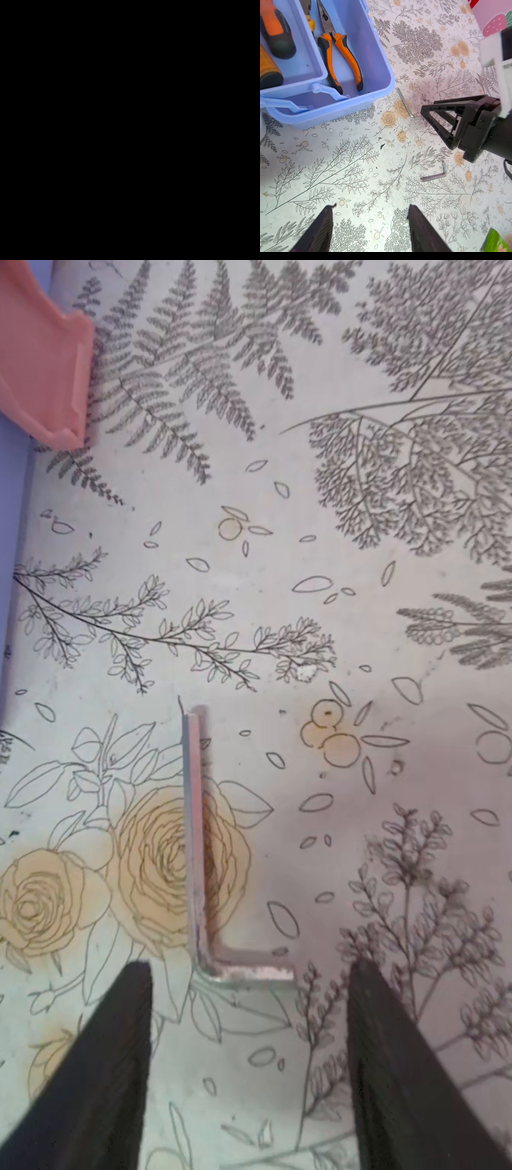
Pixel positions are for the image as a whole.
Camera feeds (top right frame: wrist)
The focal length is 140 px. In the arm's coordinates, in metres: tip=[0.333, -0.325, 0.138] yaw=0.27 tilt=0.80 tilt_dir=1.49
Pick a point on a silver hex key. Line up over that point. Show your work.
Silver hex key: pixel (405, 102)
Where the gripper would land: (341, 191)
Error right in the image: about 0.117 m
Error up in the image: about 0.151 m
Image right, in the arm's axes = (cos(yaw), sin(yaw)) = (cos(0.27), sin(0.27)) = (0.964, 0.267)
Image up, in the arm's axes = (-sin(yaw), cos(yaw)) = (-0.267, 0.964)
Move = error right * image right + error up * image up = 0.117 * (0.964, 0.267) + 0.151 * (-0.267, 0.964) = (0.072, 0.177) m
New position = tip + move = (0.333, -0.325) + (0.072, 0.177) = (0.405, -0.148) m
Length of the move = sqrt(0.072^2 + 0.177^2) = 0.191 m
Lined up before moving (within 0.02 m)? 0.191 >= 0.02, so no
